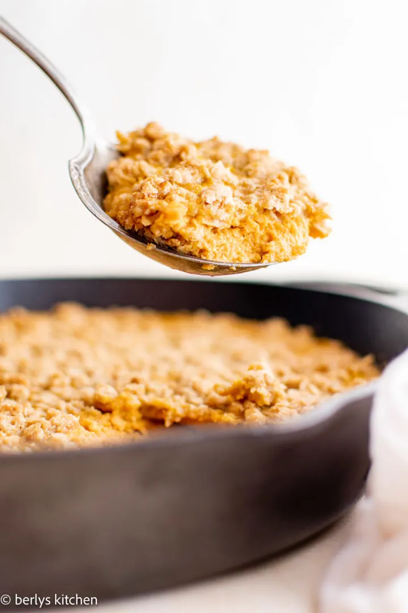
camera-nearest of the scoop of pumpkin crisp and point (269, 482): point (269, 482)
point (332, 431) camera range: 28.3cm
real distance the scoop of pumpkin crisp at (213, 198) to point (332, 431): 9.4cm
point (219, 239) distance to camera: 33.8cm
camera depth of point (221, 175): 34.7cm
